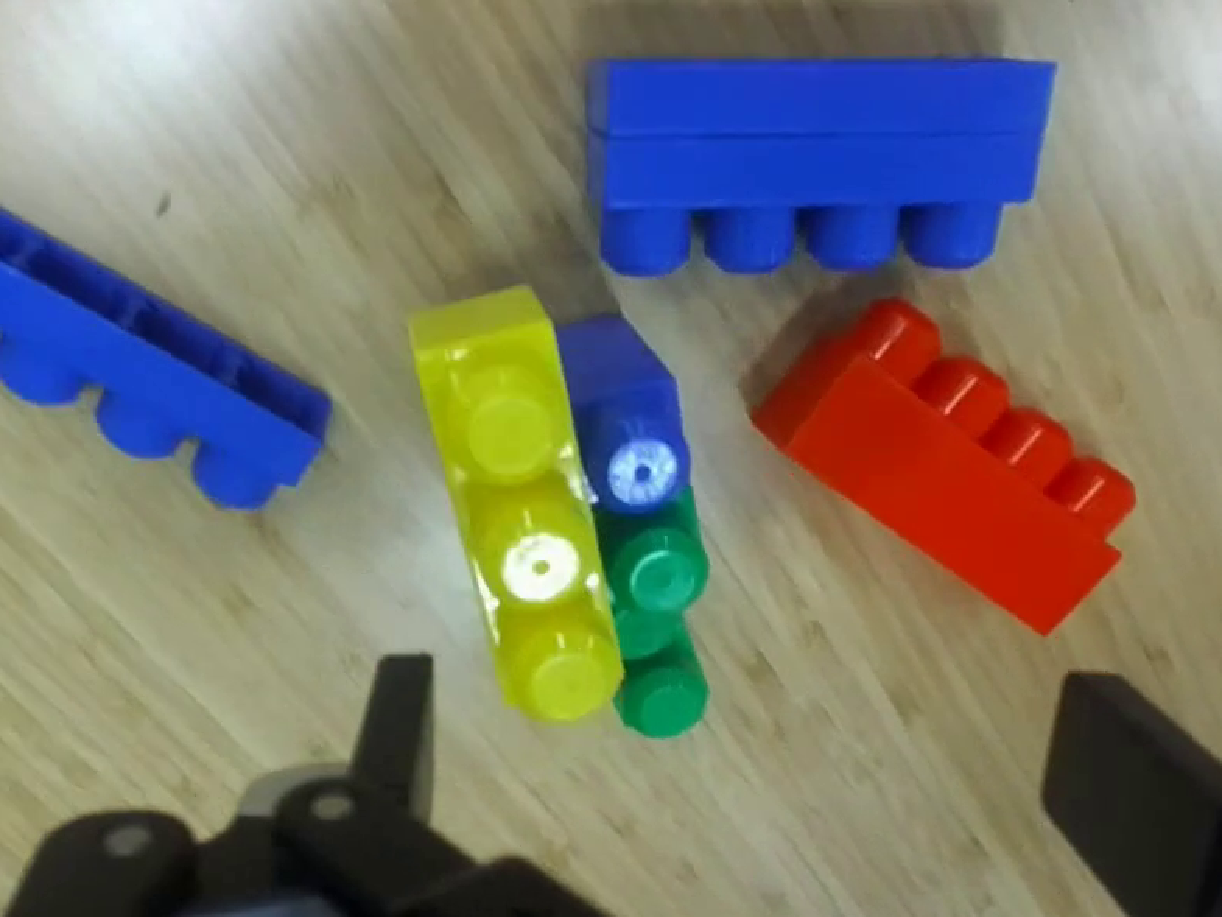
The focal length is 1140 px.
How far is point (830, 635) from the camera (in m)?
0.423
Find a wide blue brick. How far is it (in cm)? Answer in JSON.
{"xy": [816, 136], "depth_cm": 31.3}
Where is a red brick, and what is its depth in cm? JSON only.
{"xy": [950, 481], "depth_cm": 36.7}
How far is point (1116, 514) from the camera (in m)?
0.382
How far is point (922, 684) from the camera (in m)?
0.439
